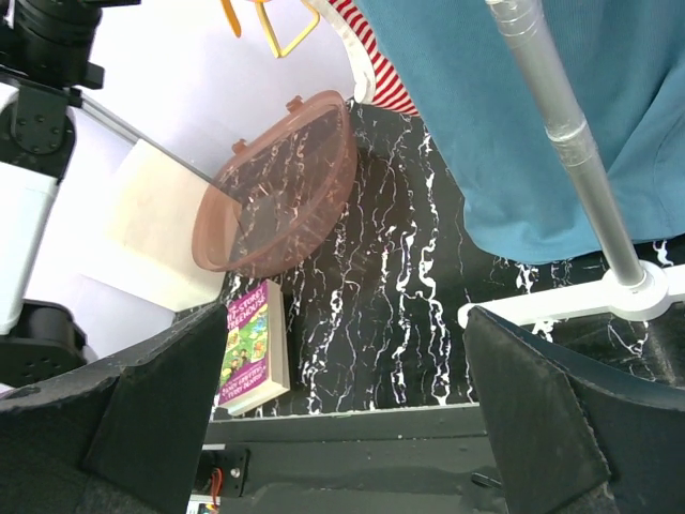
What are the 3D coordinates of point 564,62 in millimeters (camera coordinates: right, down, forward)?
(170, -155, 324)

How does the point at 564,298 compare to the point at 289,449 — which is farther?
the point at 289,449

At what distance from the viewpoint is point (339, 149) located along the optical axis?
27.94 inches

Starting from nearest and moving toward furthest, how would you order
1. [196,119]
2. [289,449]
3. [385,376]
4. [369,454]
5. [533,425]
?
1. [533,425]
2. [369,454]
3. [385,376]
4. [289,449]
5. [196,119]

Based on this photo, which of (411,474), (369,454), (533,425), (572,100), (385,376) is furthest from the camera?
(385,376)

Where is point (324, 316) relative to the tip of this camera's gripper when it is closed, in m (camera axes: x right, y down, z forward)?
(-0.035, 0.073, 0.558)

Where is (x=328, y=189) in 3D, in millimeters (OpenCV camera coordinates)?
(-30, -117, 679)

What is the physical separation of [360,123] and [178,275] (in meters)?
0.505

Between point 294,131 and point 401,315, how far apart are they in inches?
20.99

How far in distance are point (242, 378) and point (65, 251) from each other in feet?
1.776

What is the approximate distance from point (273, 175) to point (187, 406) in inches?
38.27

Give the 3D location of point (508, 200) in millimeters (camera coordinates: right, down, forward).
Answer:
(181, -68, 466)

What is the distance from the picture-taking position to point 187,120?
1.063m

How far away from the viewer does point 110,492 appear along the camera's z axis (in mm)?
78

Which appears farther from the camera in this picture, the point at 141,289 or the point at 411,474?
the point at 141,289

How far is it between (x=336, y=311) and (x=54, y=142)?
1.464 feet

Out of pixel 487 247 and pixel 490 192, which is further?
pixel 487 247

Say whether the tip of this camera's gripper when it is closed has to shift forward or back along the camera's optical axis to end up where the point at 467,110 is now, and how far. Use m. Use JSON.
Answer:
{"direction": "forward", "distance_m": 0.214}

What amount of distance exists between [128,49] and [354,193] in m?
0.594

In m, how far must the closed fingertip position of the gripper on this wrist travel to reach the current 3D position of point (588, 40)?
0.308

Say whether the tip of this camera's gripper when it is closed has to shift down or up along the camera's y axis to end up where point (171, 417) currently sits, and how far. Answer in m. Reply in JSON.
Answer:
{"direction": "down", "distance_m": 0.020}

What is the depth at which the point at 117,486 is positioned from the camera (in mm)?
80

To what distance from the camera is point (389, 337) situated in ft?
1.985

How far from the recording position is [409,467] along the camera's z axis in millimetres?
499

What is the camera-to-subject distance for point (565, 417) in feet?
0.262

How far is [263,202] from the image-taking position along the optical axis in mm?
1010

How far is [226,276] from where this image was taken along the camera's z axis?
3.185 feet
